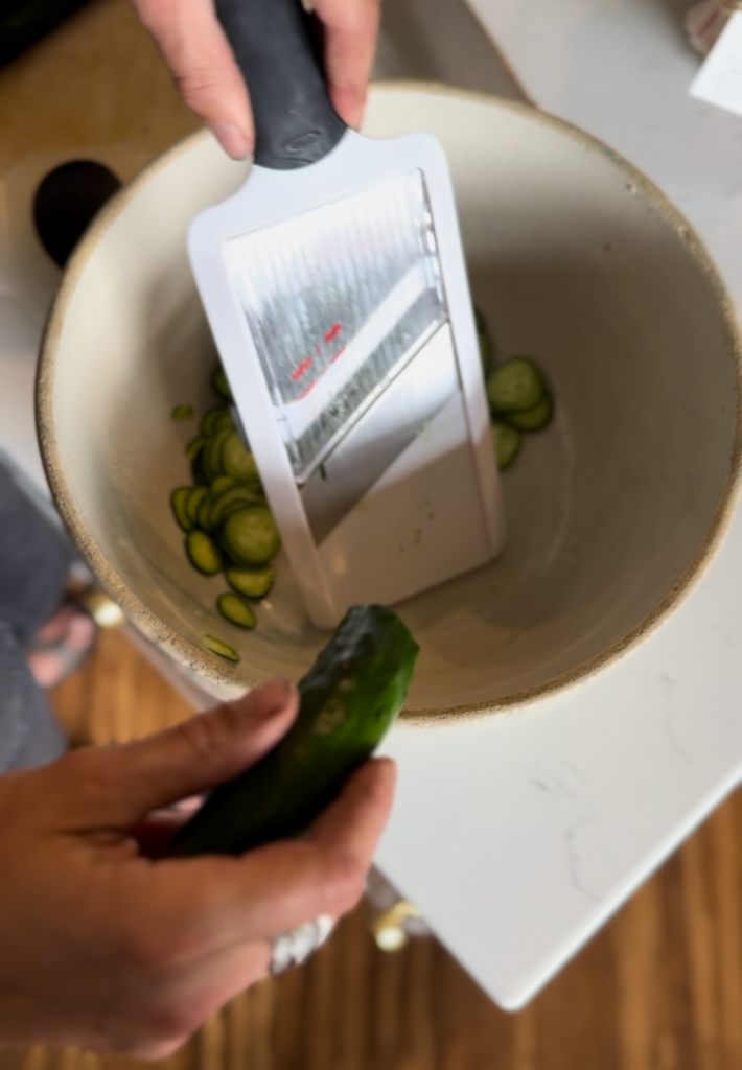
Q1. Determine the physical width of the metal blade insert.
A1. The width of the metal blade insert is 8.5 centimeters.

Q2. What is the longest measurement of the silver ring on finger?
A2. Along its longest axis, the silver ring on finger measures 2.2 centimeters.

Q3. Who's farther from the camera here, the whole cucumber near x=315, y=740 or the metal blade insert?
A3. Depth comparison of the whole cucumber near x=315, y=740 and the metal blade insert: the farther is the metal blade insert.

